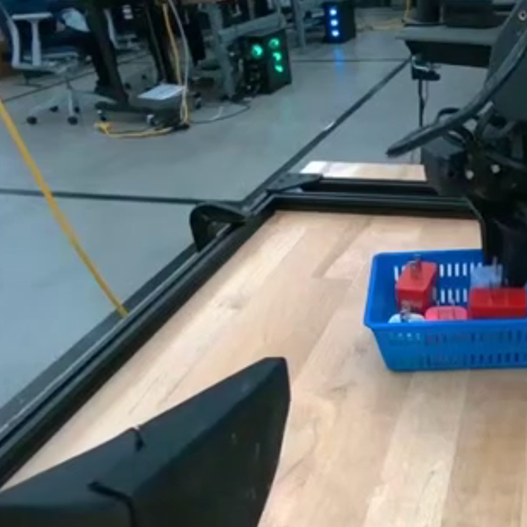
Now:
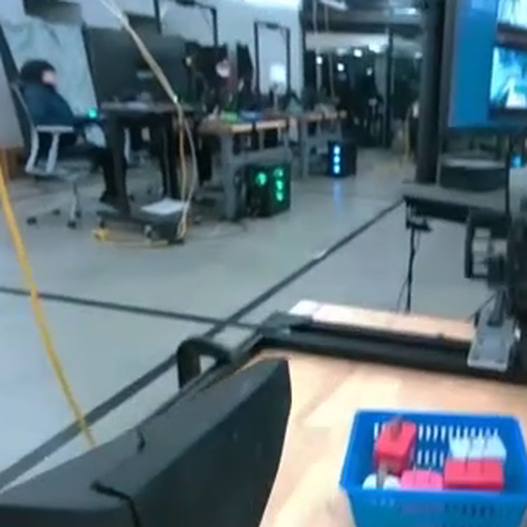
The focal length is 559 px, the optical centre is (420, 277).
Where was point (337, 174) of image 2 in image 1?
[336, 39]
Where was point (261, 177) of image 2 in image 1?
[257, 49]
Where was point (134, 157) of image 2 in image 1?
[121, 40]
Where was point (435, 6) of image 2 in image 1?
out of view
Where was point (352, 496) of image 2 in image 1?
[378, 336]
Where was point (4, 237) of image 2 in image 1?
[5, 139]
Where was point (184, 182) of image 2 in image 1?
[178, 63]
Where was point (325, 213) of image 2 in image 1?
[328, 82]
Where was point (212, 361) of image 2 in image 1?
[226, 225]
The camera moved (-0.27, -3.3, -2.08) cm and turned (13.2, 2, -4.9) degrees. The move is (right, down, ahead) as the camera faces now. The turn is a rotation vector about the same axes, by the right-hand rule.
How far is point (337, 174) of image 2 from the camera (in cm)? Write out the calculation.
In image 1: (336, 39)
Lens distortion: small
Without the rotation = (336, 39) rotated by (-13.2, -2, 4.9) degrees = (336, 172)
Parallax in y = 172 - 174 = -2 px, too small to triangulate
Estimated depth ≈ 622.7 cm
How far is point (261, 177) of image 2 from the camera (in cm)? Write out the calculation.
In image 1: (257, 49)
Lens distortion: small
Without the rotation = (257, 49) rotated by (-13.2, -2, 4.9) degrees = (261, 174)
Parallax in y = 174 - 177 = -3 px, too small to triangulate
Estimated depth ≈ 489.1 cm
